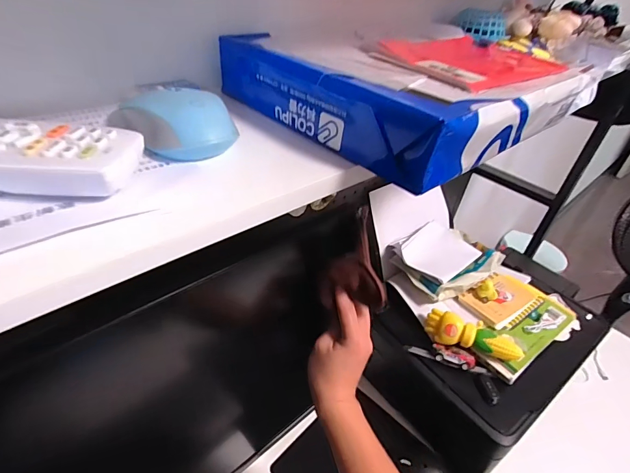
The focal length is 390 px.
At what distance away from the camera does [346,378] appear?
0.419 m

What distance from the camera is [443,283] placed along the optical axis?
25.16 inches

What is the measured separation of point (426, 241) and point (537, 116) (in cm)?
37.6

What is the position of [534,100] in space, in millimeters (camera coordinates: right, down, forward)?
(170, -106, 307)

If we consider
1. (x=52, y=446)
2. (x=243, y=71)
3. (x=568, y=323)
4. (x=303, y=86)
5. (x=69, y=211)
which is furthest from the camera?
(x=568, y=323)

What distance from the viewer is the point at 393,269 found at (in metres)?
0.713

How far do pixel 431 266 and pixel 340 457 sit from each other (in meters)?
0.361

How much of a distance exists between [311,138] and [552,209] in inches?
31.29

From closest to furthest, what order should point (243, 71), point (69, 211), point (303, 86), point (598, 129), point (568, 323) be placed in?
point (69, 211) < point (303, 86) < point (243, 71) < point (568, 323) < point (598, 129)

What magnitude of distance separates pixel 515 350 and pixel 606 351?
39.2cm

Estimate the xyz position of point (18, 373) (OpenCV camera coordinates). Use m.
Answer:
(-0.403, 0.186, 0.525)

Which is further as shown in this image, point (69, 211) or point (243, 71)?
point (243, 71)

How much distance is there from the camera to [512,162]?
124.9 cm

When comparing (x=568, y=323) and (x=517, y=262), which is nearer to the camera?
(x=568, y=323)

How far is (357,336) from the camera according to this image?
42.6cm

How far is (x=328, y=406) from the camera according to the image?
41.2 cm

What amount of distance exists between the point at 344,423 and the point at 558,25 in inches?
22.18

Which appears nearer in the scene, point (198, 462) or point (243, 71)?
point (243, 71)

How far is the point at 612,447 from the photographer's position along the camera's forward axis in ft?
2.356

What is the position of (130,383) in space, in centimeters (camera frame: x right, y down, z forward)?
(-28.2, 22.4, 59.4)

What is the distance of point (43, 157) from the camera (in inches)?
7.21

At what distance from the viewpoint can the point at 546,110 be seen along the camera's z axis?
341mm

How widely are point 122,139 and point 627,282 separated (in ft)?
5.201
